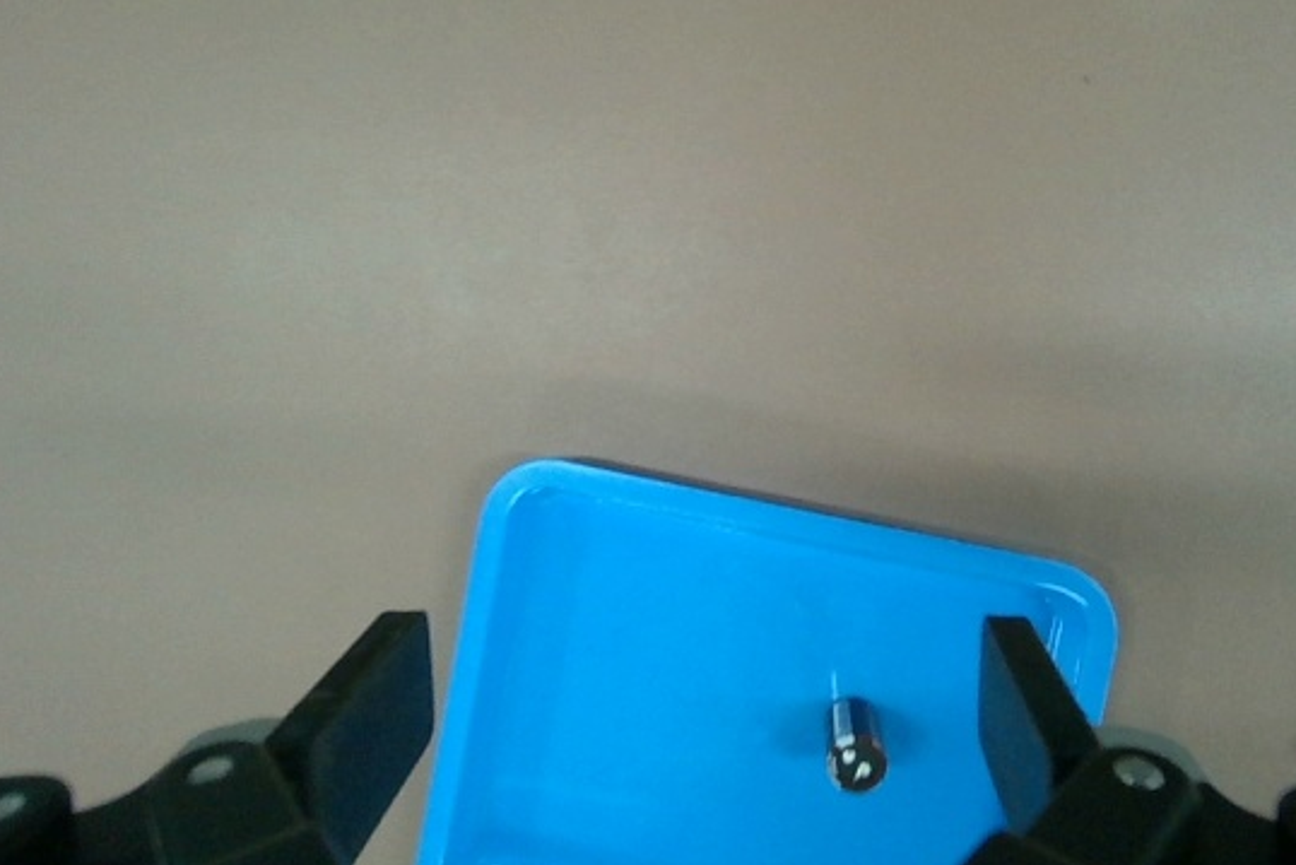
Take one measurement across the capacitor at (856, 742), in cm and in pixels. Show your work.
Actual size: about 5.1 cm
Endpoints: (856, 697), (856, 791)
Apparent size = 791 - 697 = 94 px
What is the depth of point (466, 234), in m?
0.52
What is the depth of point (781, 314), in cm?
51.1
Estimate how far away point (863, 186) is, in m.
0.51
